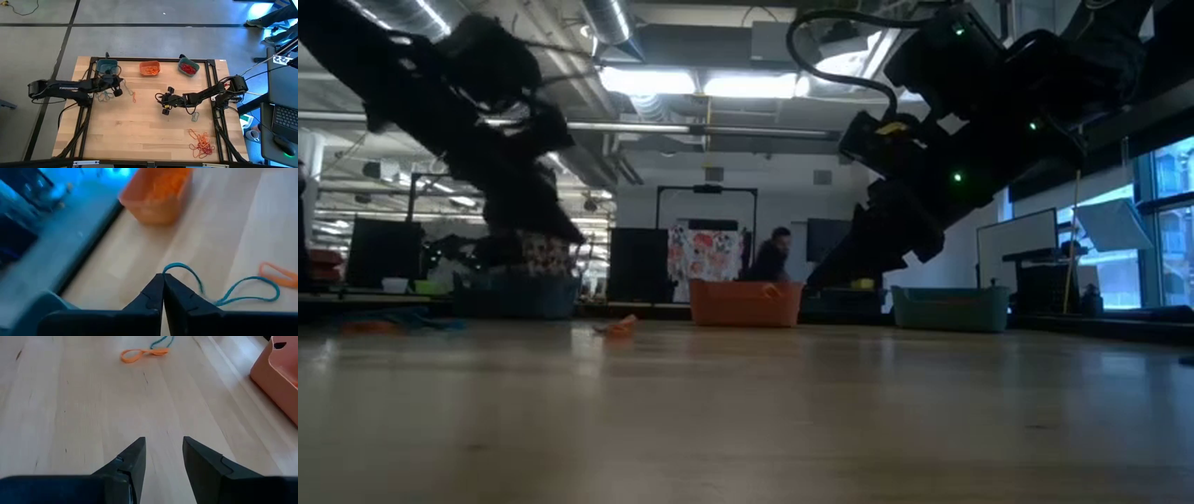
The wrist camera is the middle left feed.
I'm trying to figure out how much farther back the spot at pixel (53,253) is than the spot at pixel (193,274). Any idea? Give it in mm. A rough figure will do.
1567 mm
I'm trying to figure out how much farther back the spot at pixel (190,277) is than the spot at pixel (217,318). Any idea? Give it in mm. A rough figure will do.
151 mm
I'm trying to figure out how much farther back the spot at pixel (37,176) is than the spot at pixel (27,235). Any idea? Give it in mm. A rough figure will do.
494 mm
How far from the camera would you say the spot at pixel (15,327) is? Give it in mm. A rough figure will do.
187 mm
What's the straight distance from the spot at pixel (15,327) over to the spot at pixel (27,235)? Give it in mm. A rough figure will do.
2346 mm
